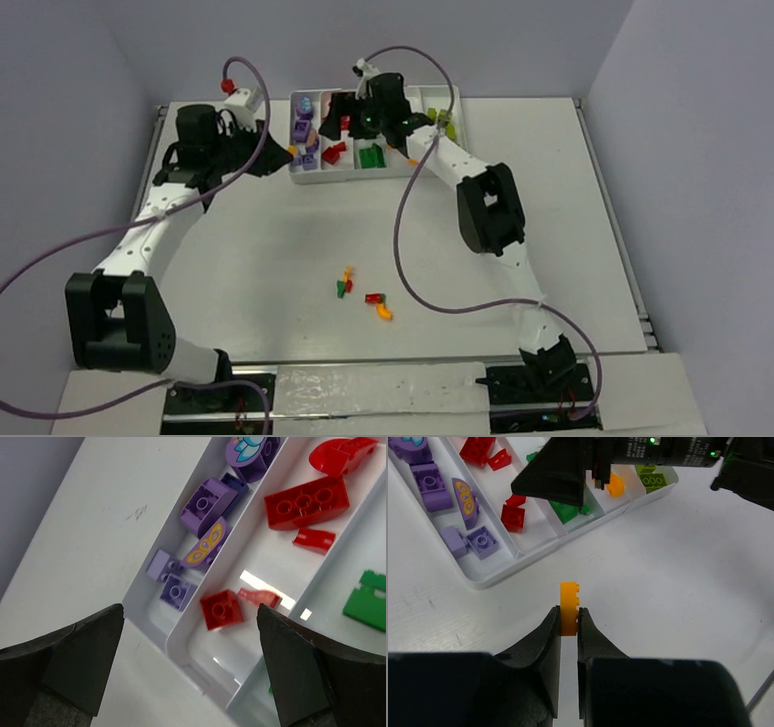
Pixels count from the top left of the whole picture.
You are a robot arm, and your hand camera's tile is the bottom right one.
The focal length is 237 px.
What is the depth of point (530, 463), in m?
0.220
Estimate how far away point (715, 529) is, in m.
0.531
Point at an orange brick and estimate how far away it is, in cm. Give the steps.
Position in the image: (569, 601)
Opposite edges: (569, 581), (569, 635)
Apparent size = 635 - 581 = 54 px
Real size ~ 3.2 cm
Depth = focal length * real size / apparent size = 237 * 3.2 / 54 = 14.0 cm
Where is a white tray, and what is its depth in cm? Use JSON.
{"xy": [490, 579], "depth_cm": 30.1}
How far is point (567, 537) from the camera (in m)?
0.361
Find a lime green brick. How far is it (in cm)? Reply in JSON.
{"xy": [653, 480], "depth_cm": 46.4}
